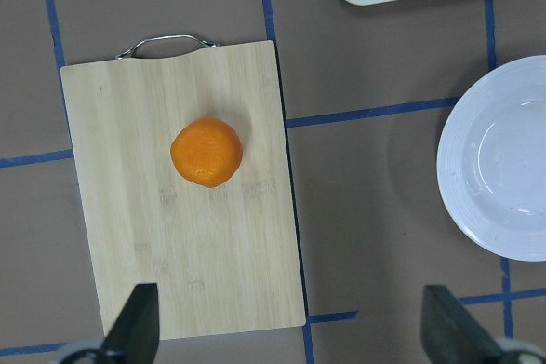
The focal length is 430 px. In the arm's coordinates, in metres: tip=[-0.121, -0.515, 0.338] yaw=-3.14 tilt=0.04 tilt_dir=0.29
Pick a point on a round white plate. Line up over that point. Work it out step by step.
Round white plate: pixel (493, 147)
Where the gripper would land: (275, 161)
Offset right in the picture ~ 0.247 m
Offset up in the picture ~ 0.015 m
Picture right, in the arm's axes = (cos(yaw), sin(yaw)) = (cos(-3.14), sin(-3.14)) = (-1.000, -0.002)
Picture up, in the arm's axes = (-sin(yaw), cos(yaw)) = (0.002, -1.000)
Move = offset right * picture right + offset up * picture up = 0.247 * (-1.000, -0.002) + 0.015 * (0.002, -1.000) = (-0.247, -0.015) m
Goal = tip + move = (-0.121, -0.515) + (-0.247, -0.015) = (-0.368, -0.530) m
Distance to move = sqrt((-0.247)**2 + (-0.015)**2) = 0.247 m
Lined up before the move (within 0.02 m)? 0.247 >= 0.02, so no
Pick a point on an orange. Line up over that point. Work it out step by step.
Orange: pixel (206, 152)
Where the gripper would land: (275, 161)
Offset right in the picture ~ -0.069 m
Offset up in the picture ~ 0.018 m
Picture right, in the arm's axes = (cos(yaw), sin(yaw)) = (cos(-3.14), sin(-3.14)) = (-1.000, -0.002)
Picture up, in the arm's axes = (-sin(yaw), cos(yaw)) = (0.002, -1.000)
Move = offset right * picture right + offset up * picture up = -0.069 * (-1.000, -0.002) + 0.018 * (0.002, -1.000) = (0.069, -0.018) m
Goal = tip + move = (-0.121, -0.515) + (0.069, -0.018) = (-0.052, -0.533) m
Distance to move = sqrt(0.069**2 + (-0.018)**2) = 0.071 m
Lined up before the move (within 0.02 m)? 0.071 >= 0.02, so no
